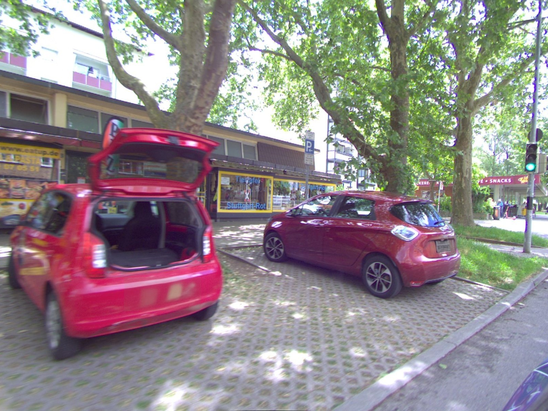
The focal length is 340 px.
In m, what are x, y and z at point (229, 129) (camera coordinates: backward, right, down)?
(-14.99, -1.96, -3.21)

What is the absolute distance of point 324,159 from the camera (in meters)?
47.8

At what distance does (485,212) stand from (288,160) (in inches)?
736

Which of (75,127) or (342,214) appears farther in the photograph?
(75,127)

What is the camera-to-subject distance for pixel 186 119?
6.07m

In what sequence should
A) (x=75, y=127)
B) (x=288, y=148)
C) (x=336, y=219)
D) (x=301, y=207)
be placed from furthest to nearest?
1. (x=288, y=148)
2. (x=75, y=127)
3. (x=301, y=207)
4. (x=336, y=219)

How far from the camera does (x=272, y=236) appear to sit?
23.6 ft

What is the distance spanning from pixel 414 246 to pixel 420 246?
10 cm

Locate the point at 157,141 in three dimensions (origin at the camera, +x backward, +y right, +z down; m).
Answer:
(-2.89, -1.00, -0.52)

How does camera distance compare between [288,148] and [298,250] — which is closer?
[298,250]

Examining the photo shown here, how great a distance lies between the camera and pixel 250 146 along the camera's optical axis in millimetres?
16670

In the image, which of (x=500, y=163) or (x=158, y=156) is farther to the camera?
(x=500, y=163)

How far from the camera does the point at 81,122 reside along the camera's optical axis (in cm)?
1079

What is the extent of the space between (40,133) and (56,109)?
1645 millimetres

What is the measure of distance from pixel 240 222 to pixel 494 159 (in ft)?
208

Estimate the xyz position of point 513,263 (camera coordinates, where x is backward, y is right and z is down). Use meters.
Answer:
(-6.95, 4.87, 1.13)

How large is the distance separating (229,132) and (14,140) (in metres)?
8.21

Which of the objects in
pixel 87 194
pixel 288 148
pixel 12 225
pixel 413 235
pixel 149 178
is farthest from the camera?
pixel 288 148

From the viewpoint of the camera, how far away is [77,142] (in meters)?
9.55

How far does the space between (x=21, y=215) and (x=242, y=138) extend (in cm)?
1247

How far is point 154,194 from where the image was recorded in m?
3.45

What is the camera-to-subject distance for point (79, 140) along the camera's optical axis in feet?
30.0

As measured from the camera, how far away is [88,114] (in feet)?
36.4
